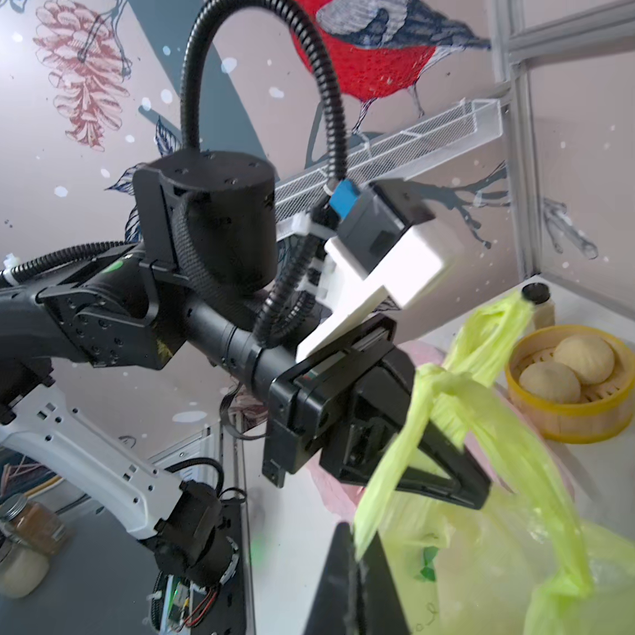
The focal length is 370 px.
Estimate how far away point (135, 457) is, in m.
0.45
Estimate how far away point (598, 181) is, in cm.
64.5
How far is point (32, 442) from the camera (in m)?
0.37
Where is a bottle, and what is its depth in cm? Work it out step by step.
Location: (543, 307)
Edge pixels: (533, 283), (546, 326)
Apparent span = √((546 - 533)² + (326 - 283)²) = 45 px
True span ≈ 6.9 cm
Depth = focal length × true span / apparent span = 370 × 6.9 / 45 = 56.7 cm
